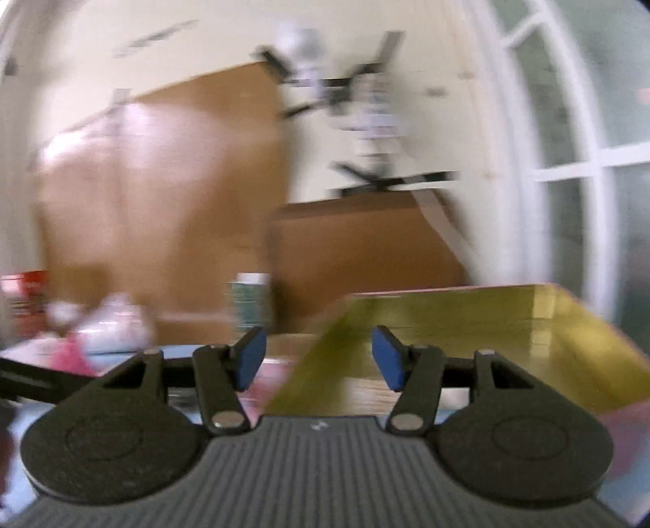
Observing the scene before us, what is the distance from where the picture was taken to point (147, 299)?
580mm

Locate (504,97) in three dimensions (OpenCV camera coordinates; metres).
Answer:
(0.366, -0.324, 0.449)

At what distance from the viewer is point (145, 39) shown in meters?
0.51

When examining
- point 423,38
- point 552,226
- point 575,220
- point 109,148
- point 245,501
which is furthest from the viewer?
point 109,148

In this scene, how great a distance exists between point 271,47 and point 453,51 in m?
0.39

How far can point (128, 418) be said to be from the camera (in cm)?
5.0

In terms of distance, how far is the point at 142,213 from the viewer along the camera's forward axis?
55.5 centimetres

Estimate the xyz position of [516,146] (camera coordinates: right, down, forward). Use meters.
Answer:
(0.381, -0.222, 0.461)

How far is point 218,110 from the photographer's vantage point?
1.676 ft

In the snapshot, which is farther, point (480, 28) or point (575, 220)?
point (480, 28)

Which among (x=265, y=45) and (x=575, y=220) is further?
(x=265, y=45)

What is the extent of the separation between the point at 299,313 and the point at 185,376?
1.515 ft

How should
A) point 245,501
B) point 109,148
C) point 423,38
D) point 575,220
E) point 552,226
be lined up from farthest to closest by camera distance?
1. point 109,148
2. point 423,38
3. point 552,226
4. point 575,220
5. point 245,501

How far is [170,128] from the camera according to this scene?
52.2cm

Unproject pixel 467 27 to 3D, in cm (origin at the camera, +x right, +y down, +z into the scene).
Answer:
(31.7, -49.9, 43.8)

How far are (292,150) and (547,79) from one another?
48.7 cm

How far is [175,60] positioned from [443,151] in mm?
612

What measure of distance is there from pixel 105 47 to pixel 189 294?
734 millimetres

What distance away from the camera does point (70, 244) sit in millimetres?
579

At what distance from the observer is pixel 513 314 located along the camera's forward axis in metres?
0.37

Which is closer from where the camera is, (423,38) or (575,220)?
(575,220)

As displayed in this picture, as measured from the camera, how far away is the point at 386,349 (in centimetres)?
10.6

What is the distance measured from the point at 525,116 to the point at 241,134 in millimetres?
540
